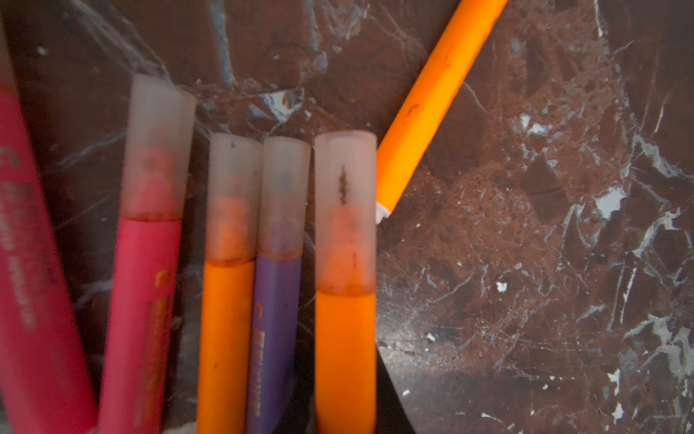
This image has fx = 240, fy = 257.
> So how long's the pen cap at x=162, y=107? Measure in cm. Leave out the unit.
3.6
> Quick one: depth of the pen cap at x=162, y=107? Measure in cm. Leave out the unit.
6.8
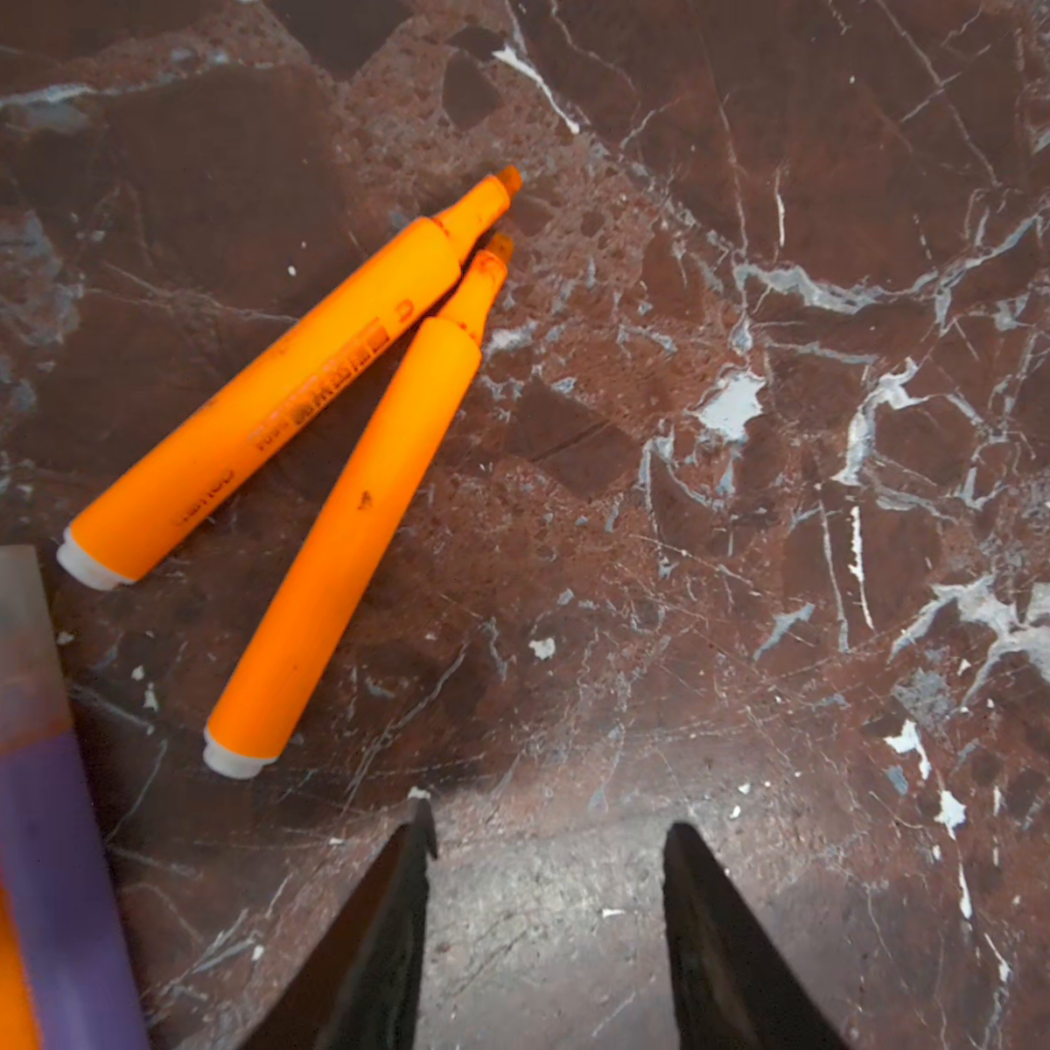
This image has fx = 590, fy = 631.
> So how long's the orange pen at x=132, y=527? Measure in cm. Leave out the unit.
12.3
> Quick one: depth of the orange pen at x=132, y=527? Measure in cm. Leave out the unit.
11.4
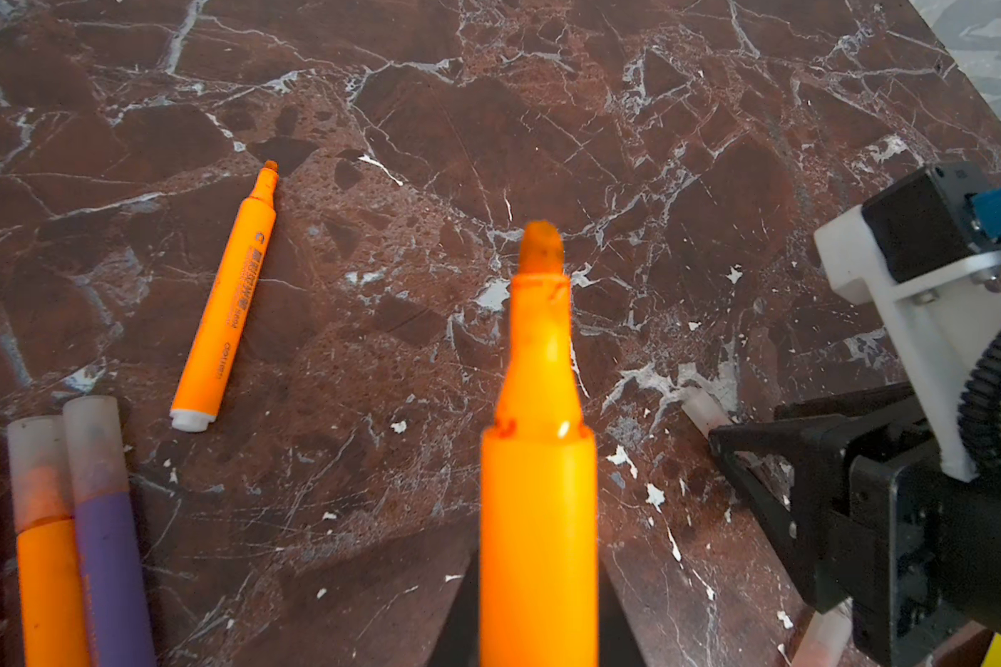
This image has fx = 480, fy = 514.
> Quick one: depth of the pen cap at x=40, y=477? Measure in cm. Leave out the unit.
16.6
